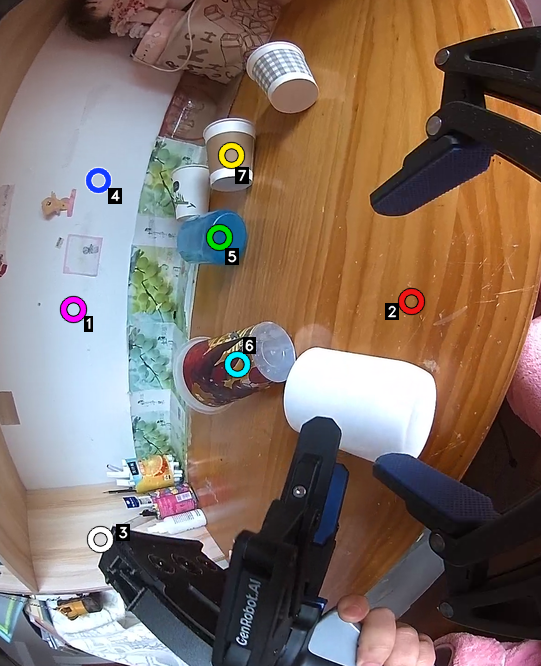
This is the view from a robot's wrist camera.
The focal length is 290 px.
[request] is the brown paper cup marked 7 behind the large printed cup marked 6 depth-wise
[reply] yes
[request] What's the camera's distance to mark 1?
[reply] 44.3cm
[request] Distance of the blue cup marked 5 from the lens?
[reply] 31.0cm
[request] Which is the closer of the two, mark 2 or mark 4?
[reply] mark 2
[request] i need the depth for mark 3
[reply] 41.2cm
